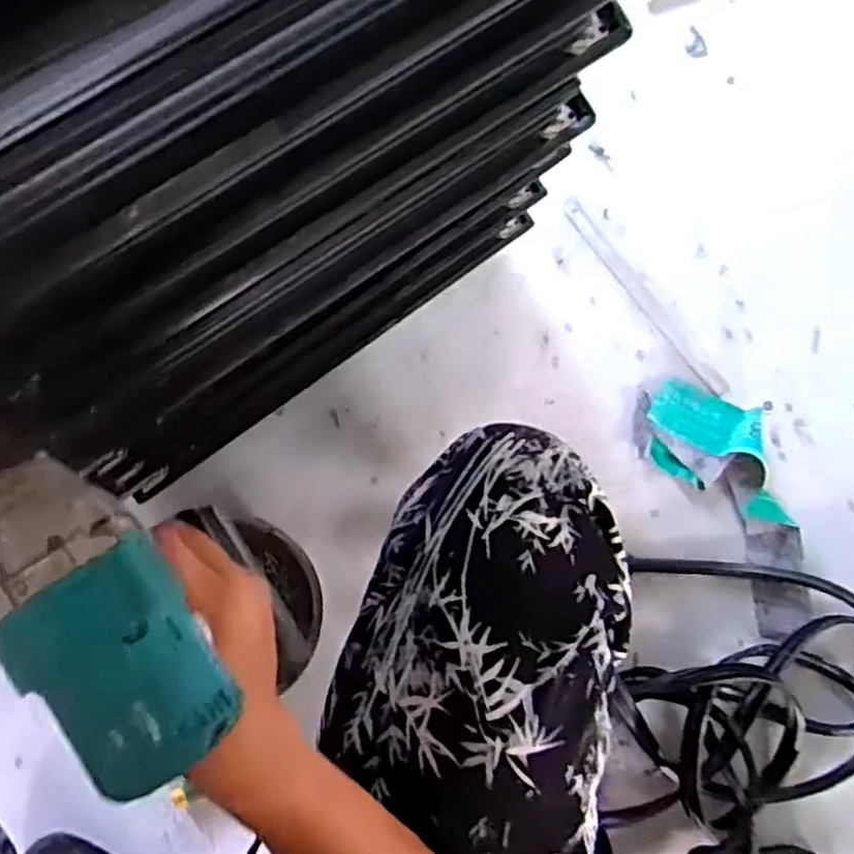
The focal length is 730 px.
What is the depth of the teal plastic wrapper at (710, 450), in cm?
78.4
